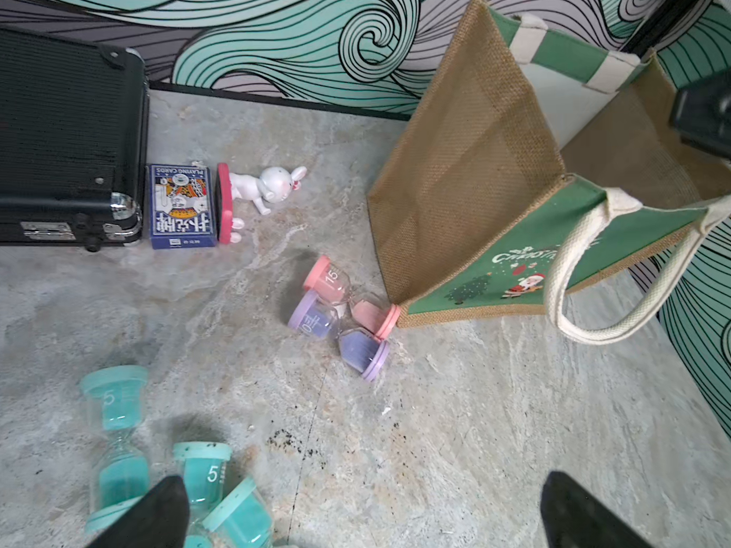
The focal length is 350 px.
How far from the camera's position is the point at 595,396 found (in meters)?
0.470

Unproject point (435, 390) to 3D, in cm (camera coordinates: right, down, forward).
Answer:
(7.8, 12.2, 39.1)

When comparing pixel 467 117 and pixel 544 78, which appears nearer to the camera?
pixel 467 117

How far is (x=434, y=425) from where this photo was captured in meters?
0.372

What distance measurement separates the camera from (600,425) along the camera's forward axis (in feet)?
1.477

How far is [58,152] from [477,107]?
0.356 metres

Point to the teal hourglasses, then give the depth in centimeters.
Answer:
(117, 443), 27.2 centimeters

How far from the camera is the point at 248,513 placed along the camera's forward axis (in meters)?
0.262

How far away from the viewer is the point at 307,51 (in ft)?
1.673

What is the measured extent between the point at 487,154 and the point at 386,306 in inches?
7.46

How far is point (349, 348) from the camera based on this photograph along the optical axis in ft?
1.160

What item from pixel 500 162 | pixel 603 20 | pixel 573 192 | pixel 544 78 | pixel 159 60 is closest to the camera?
pixel 573 192

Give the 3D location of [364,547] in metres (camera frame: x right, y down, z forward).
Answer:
(-0.001, 0.221, 0.299)

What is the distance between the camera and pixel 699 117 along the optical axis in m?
0.146

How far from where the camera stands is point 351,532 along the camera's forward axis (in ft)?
0.986

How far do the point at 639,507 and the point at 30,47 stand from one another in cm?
79.4

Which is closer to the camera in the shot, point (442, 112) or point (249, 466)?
point (249, 466)

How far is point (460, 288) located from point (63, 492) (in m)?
0.368
